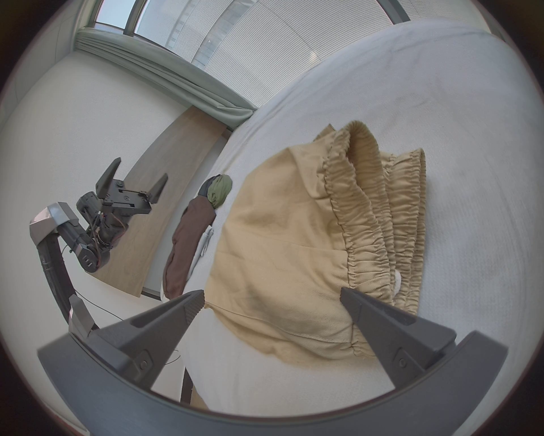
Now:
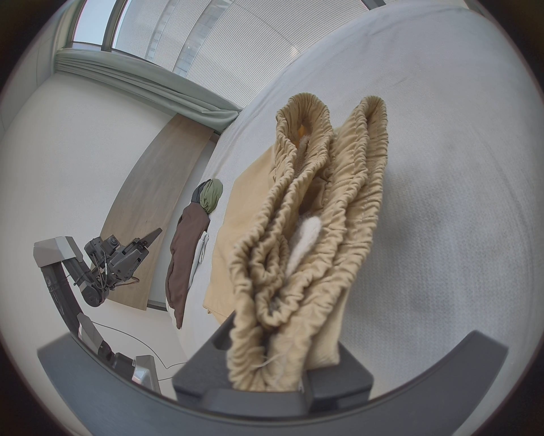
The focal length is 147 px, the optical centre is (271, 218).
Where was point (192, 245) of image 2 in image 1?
[195, 238]
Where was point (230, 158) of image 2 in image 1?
[242, 156]
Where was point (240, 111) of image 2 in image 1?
[254, 110]
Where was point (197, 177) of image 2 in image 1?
[206, 171]
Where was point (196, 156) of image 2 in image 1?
[206, 150]
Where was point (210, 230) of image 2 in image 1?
[215, 224]
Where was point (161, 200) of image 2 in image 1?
[167, 189]
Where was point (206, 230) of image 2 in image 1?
[211, 224]
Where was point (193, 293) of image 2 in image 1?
[192, 286]
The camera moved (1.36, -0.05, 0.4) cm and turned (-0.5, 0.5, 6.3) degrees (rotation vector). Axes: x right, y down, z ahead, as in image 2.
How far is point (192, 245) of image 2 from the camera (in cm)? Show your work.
In image 1: (195, 238)
Lens distortion: too large to triangulate
Estimated depth ≈ 40.3 cm
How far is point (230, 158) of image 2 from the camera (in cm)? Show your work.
In image 1: (242, 156)
Lens distortion: small
With the camera's turn undone = (242, 156) rotated by (0.5, -0.5, -6.3) degrees = (234, 158)
Parallax in x = 234 - 230 = 4 px, too small to triangulate
Estimated depth ≈ 51.4 cm
